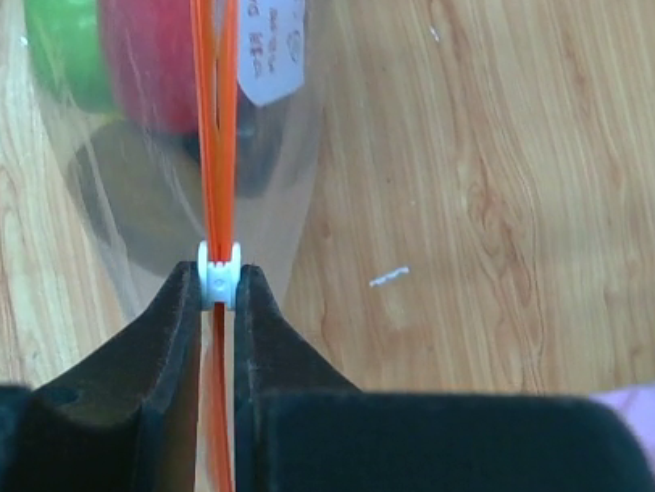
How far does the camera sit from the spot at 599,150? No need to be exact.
Close to 42 cm.
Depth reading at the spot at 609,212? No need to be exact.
Its depth is about 42 cm.
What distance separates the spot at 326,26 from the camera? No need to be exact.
Roughly 39 cm from the viewpoint.
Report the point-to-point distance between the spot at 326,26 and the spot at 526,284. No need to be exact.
That's roughly 20 cm.
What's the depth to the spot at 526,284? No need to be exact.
About 41 cm.
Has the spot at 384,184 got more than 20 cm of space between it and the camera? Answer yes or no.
yes
